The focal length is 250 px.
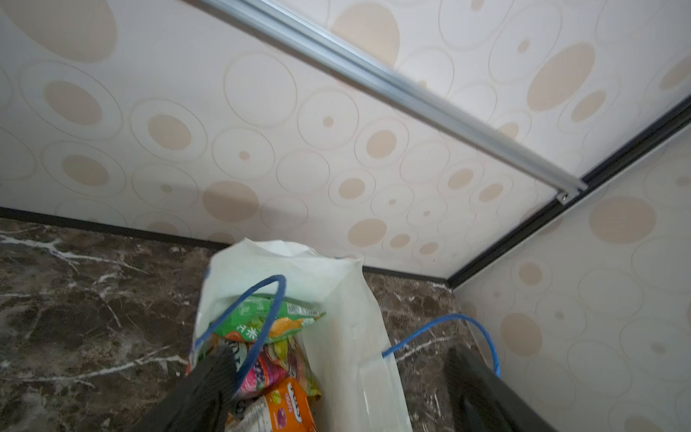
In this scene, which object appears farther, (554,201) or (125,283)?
(554,201)

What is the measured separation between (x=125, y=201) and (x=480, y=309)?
967 millimetres

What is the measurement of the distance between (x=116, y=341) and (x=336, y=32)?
1.694ft

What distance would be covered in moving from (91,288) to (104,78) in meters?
0.293

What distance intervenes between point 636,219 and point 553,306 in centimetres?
25.2

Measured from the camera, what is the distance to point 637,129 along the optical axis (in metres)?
0.558

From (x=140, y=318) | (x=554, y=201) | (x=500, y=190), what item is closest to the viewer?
(x=140, y=318)

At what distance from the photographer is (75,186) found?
409mm

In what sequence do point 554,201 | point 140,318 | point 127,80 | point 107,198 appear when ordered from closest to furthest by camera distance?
1. point 127,80
2. point 140,318
3. point 107,198
4. point 554,201

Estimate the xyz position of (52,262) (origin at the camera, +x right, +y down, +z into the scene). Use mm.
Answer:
(-456, 68, 378)

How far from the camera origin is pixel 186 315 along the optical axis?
0.423 meters

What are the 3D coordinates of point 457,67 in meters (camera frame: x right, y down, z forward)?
(0.173, -0.216, 0.396)

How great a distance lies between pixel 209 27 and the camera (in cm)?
30.5

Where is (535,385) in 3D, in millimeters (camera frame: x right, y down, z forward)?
(491, 409, 664)

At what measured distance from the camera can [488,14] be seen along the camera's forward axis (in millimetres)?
353

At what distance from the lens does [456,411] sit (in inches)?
3.54

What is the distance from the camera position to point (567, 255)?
25.88 inches

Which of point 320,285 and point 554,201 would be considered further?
point 554,201

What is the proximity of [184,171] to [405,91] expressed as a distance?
0.390m

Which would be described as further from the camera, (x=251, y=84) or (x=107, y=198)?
(x=107, y=198)

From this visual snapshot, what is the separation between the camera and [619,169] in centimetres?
59.5

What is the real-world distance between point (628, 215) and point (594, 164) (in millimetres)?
126

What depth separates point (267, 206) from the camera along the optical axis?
530 millimetres
